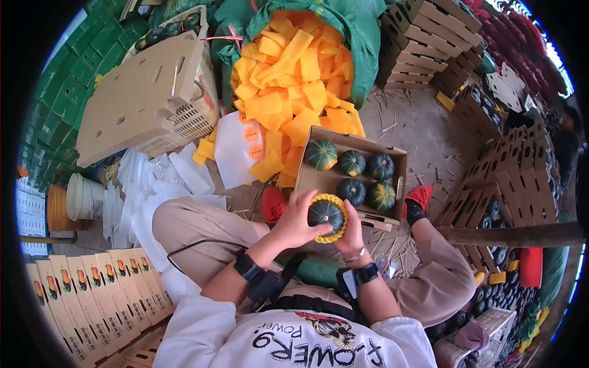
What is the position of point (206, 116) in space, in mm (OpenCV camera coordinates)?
(-358, -276, 588)

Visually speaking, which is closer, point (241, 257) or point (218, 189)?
point (241, 257)

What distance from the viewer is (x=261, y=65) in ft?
1.752

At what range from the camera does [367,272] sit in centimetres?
34.9

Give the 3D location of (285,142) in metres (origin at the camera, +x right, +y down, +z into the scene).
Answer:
(-0.065, -0.170, 0.637)

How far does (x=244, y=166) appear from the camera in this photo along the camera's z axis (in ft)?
2.163

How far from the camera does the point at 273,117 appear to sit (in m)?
0.571

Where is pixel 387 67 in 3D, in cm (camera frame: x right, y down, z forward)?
(38.0, -56.6, 65.8)

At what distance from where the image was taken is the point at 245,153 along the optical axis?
25.24 inches

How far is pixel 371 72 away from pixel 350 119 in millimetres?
188

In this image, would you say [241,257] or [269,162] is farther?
[269,162]

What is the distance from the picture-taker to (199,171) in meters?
0.675

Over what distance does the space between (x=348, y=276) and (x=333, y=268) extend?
0.166 meters

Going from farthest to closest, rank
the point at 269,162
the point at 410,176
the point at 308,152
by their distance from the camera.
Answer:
1. the point at 410,176
2. the point at 269,162
3. the point at 308,152

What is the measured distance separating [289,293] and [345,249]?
0.495 feet

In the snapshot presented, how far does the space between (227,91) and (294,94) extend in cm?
28.4

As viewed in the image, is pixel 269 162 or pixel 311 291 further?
pixel 269 162

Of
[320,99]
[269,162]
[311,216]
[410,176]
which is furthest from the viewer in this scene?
[410,176]

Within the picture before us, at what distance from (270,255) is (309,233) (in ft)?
0.276

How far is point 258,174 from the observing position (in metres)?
0.667

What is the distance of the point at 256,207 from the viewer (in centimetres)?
67.7

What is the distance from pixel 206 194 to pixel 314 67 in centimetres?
60.4

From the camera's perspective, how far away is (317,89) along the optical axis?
0.516 m
